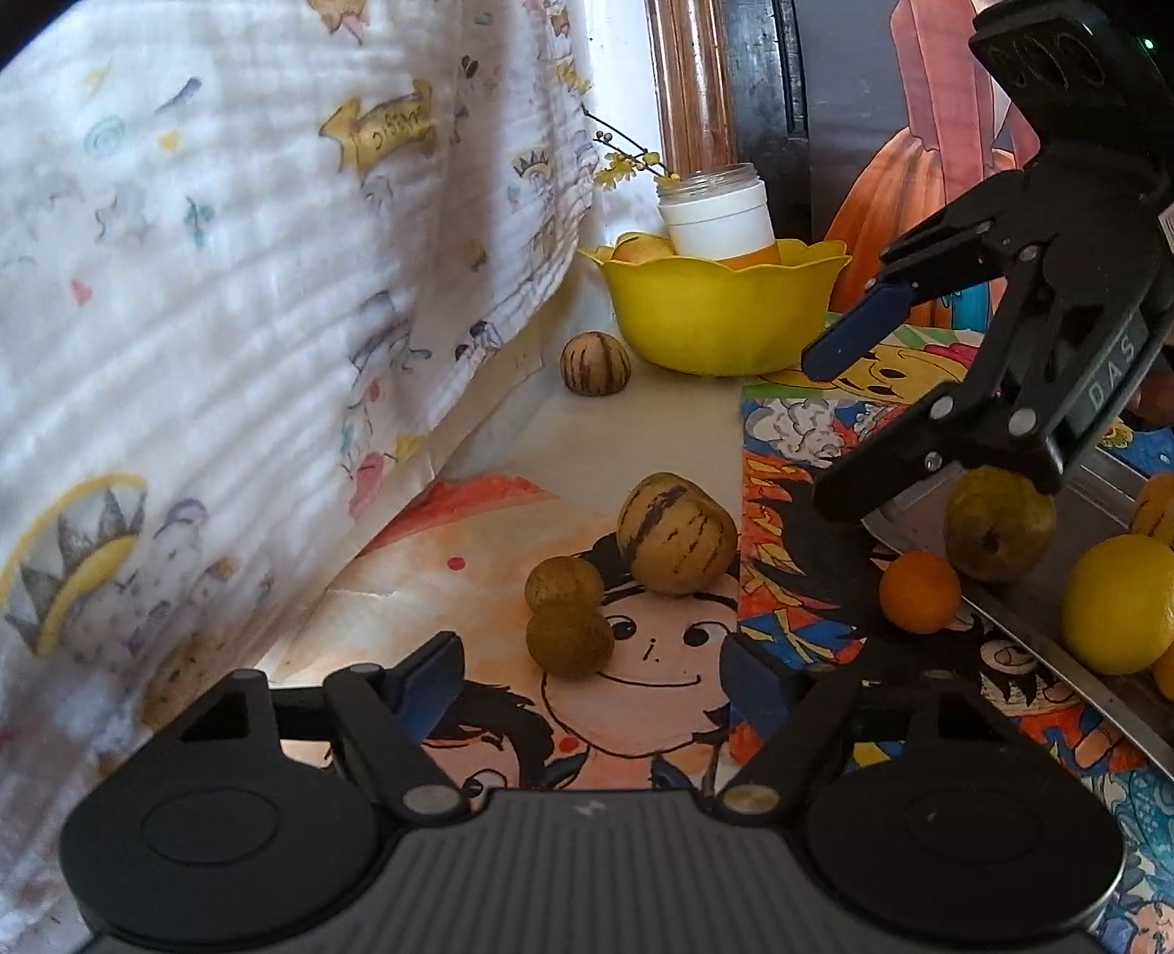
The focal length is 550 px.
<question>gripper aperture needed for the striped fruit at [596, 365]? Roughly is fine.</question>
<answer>2 inches</answer>
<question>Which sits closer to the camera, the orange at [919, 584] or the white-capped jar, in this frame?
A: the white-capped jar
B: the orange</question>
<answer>B: the orange</answer>
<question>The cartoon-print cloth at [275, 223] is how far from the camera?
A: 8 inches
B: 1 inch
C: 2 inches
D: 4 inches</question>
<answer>D: 4 inches</answer>
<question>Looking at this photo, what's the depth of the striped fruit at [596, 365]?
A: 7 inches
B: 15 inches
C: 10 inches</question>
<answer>B: 15 inches</answer>
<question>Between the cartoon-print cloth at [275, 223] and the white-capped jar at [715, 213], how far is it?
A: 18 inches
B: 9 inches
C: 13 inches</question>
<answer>C: 13 inches</answer>
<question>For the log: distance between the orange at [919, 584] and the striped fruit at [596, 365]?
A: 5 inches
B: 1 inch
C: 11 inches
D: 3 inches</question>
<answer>C: 11 inches</answer>
